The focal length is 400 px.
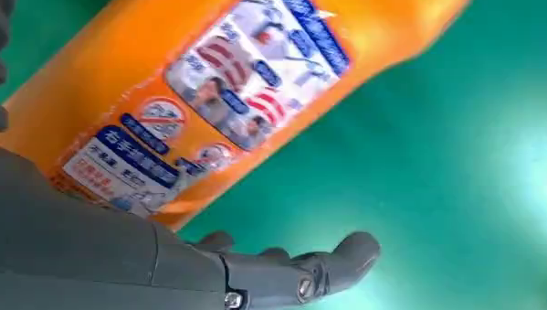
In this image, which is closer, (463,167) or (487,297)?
(463,167)

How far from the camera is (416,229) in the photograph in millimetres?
318

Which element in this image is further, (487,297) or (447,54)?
(487,297)

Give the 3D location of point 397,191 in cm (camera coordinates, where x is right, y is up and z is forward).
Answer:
(8.8, -2.6, 28.0)

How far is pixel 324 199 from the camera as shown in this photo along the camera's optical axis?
0.266 metres

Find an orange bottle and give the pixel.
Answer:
(253, 74)

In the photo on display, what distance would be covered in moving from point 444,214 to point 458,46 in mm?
152

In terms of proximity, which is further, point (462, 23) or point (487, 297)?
point (487, 297)

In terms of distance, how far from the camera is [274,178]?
242mm

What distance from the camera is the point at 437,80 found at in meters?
0.223

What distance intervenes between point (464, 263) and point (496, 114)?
186 mm

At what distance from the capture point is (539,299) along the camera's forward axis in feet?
1.567

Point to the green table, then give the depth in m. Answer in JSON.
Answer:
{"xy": [473, 212], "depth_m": 0.324}

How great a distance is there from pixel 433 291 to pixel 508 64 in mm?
261

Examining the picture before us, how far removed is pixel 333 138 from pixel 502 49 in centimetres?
10.6

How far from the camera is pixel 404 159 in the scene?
0.259 m

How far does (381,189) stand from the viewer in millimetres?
274

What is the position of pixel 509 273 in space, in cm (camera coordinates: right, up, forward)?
(25.2, -12.7, 41.6)

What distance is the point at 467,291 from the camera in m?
0.419
